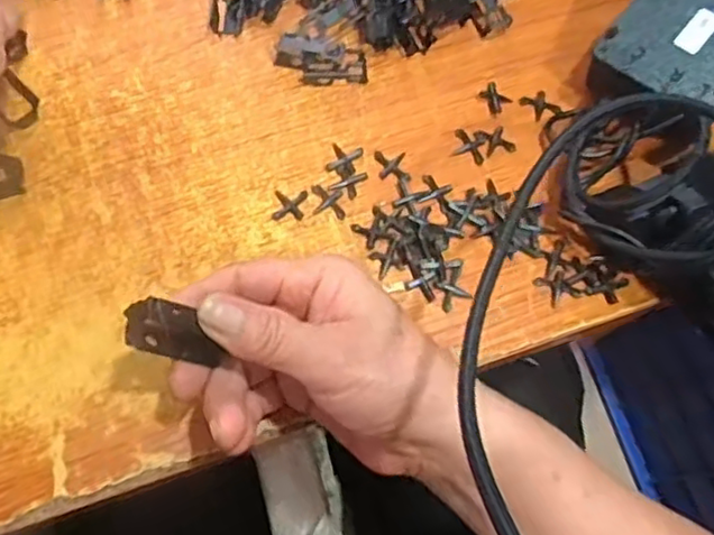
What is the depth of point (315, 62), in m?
0.409
